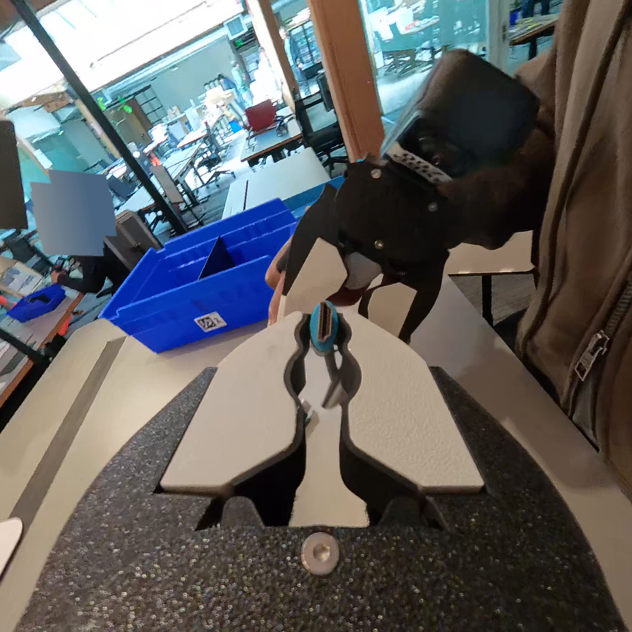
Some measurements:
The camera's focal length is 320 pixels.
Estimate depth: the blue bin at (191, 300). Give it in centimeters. Approximately 45.9 centimeters
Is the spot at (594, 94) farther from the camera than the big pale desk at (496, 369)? No
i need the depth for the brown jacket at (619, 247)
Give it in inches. Approximately 7.6 inches
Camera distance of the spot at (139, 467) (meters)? Approximately 0.065 meters
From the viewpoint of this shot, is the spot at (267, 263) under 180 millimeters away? No
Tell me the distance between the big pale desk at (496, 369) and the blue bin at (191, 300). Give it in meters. Approximately 0.394 meters
